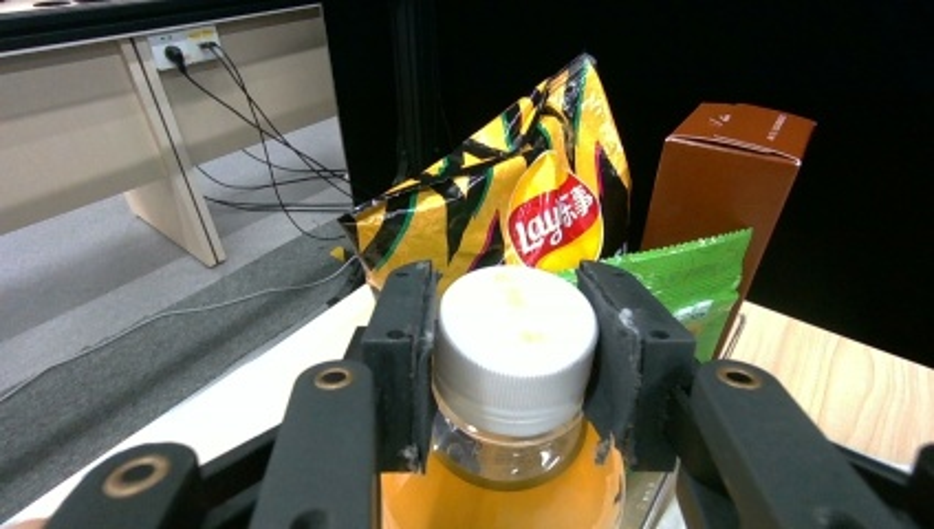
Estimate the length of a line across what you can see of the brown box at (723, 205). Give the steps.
True span ≈ 4.9 cm
Endpoints: (657, 178), (773, 226)
Span in the image = √((773 - 657)² + (226 - 178)²) = 126 px
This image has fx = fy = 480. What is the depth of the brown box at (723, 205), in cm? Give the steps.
Depth = focal length × true span / span in the image = 480 × 4.9 / 126 = 18.7 cm
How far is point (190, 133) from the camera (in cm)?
129.0
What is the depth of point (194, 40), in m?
1.19
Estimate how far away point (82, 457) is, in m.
1.01
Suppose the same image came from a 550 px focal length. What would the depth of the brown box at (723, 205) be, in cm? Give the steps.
Depth = focal length × true span / span in the image = 550 × 4.9 / 126 = 21.4 cm
